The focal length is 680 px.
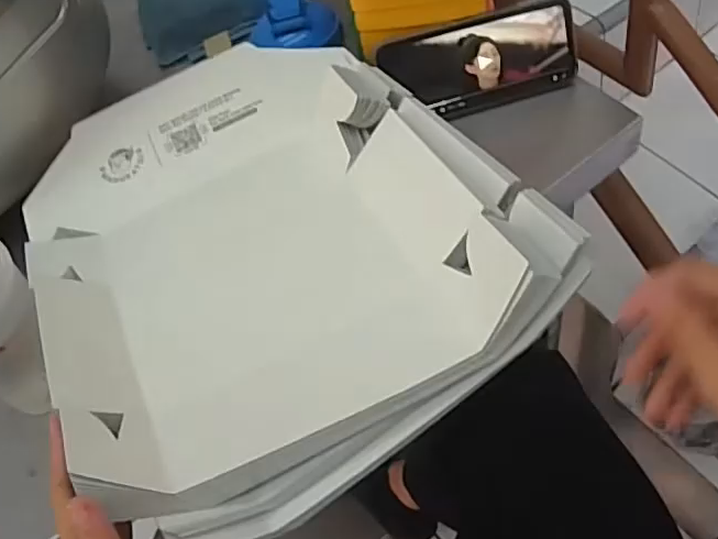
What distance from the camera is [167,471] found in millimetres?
314

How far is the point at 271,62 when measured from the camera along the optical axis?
52.1 centimetres

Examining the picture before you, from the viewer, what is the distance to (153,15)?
736 millimetres

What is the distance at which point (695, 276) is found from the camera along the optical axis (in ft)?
1.00

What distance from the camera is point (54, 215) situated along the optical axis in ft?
1.54

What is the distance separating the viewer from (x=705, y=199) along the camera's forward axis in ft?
2.88
